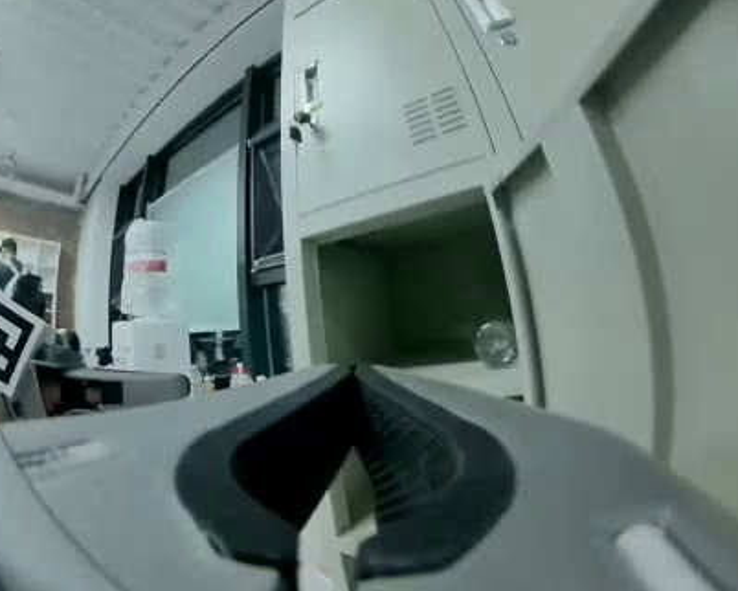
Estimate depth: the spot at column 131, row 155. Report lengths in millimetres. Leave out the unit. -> 2236
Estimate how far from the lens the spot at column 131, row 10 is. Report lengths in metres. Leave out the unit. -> 0.883
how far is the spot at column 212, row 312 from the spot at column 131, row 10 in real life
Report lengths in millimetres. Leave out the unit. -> 2343
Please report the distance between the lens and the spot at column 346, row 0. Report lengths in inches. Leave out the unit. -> 12.8
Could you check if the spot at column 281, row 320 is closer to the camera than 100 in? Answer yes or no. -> Yes.
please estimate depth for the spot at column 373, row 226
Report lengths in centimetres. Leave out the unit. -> 33.9
